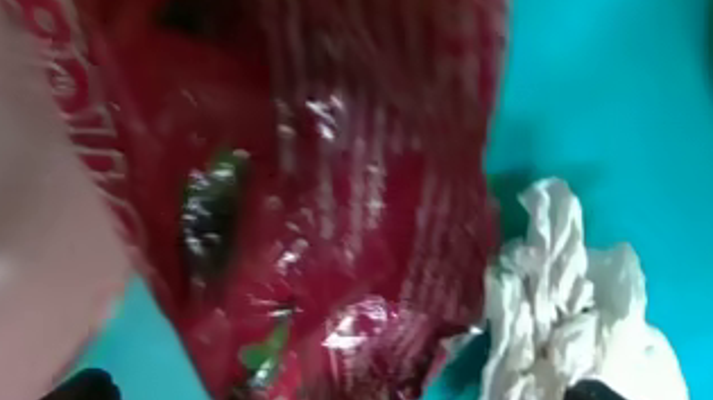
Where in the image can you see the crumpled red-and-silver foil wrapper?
[295, 127]

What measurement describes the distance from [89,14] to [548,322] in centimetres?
8.7

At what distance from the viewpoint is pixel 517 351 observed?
122 mm

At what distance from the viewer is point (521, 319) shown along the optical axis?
0.12 meters

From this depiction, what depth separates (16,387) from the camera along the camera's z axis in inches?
4.33

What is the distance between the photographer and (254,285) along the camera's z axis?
7.9 cm

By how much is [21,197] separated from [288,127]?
0.05 m

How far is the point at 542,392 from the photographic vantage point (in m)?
0.12

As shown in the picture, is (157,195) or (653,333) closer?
(157,195)

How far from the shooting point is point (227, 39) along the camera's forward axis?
0.07 meters

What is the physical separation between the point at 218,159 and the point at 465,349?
0.08 m

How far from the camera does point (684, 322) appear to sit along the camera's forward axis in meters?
0.15

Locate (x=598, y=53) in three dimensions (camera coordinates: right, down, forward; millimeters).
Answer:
(39, -24, 119)

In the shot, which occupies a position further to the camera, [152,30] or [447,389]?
[447,389]

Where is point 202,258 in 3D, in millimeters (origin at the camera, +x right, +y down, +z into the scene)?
(-16, 6, 76)

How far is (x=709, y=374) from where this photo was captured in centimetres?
15.5

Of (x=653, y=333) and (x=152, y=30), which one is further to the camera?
(x=653, y=333)

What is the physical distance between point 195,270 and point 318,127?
2.0 cm
